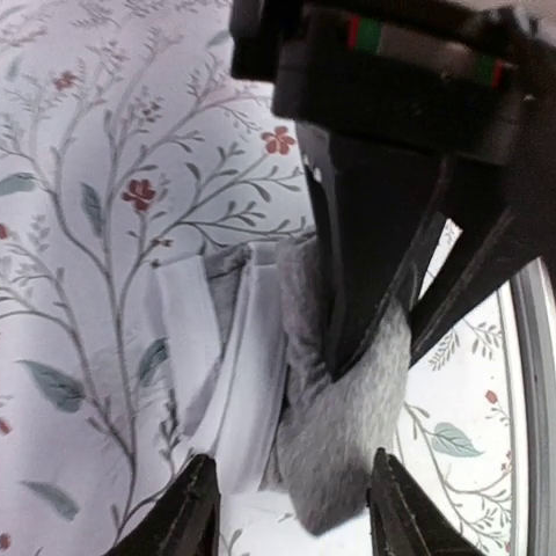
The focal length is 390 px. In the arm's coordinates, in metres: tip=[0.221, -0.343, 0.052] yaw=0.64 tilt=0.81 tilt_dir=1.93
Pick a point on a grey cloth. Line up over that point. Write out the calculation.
Grey cloth: pixel (335, 423)
Going straight down, the gripper lands at: (273, 458)
Gap right in the picture ≈ 0.012 m
Gap up in the picture ≈ 0.013 m
Picture right, in the arm's axes = (cos(yaw), sin(yaw)) = (cos(0.64), sin(0.64)) = (0.802, 0.597)
Picture up, in the arm's axes = (-sin(yaw), cos(yaw)) = (-0.597, 0.802)
Move = gap right · picture right + gap up · picture up = 0.012 · (0.802, 0.597) + 0.013 · (-0.597, 0.802) = (0.002, 0.018) m
Goal = tip + move = (0.221, -0.343) + (0.002, 0.018) = (0.223, -0.325) m
Distance to move = √(0.002² + 0.018²) = 0.018 m
Lined up already (within 0.02 m)? 0.018 < 0.02, so yes
